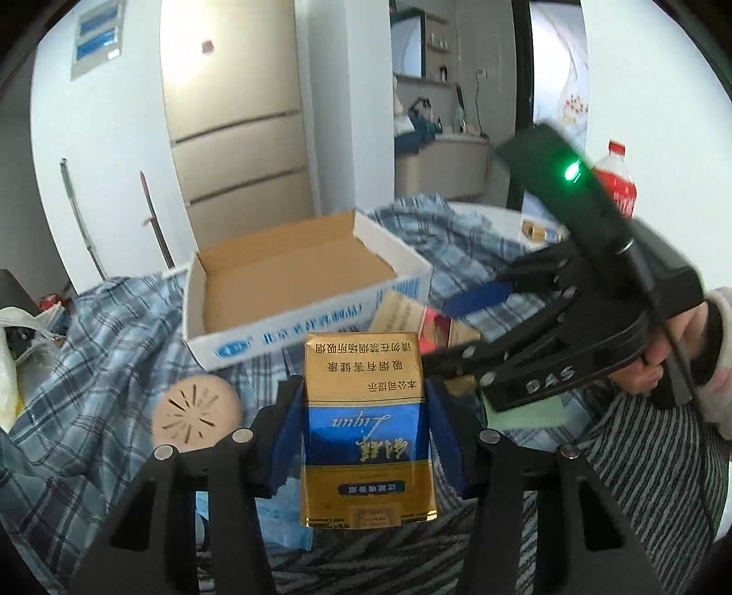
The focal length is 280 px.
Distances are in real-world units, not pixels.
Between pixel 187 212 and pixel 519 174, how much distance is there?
1132mm

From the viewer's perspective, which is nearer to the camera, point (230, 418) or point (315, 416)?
point (315, 416)

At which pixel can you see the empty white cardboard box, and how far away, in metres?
(316,316), 0.241 metres

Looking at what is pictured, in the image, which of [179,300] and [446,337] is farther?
[179,300]

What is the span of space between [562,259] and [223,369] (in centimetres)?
27.7

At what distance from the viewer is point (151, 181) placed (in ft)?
3.431

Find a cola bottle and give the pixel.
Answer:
[618, 181]

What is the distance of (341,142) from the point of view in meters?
1.239

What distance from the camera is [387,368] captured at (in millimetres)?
119

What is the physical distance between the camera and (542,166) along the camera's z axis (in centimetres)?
7.5

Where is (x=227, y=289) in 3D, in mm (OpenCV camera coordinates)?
(-174, -25, 323)

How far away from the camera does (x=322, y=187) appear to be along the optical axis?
5.301ft

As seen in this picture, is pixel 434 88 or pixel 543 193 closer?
pixel 543 193

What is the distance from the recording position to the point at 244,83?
0.707m

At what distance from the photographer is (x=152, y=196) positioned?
1.087 m

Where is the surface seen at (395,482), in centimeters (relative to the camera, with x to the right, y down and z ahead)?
(1.2, 7.0, 9.8)

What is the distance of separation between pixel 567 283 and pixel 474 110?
7.370ft

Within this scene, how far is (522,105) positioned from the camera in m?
1.333

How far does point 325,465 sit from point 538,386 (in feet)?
0.299
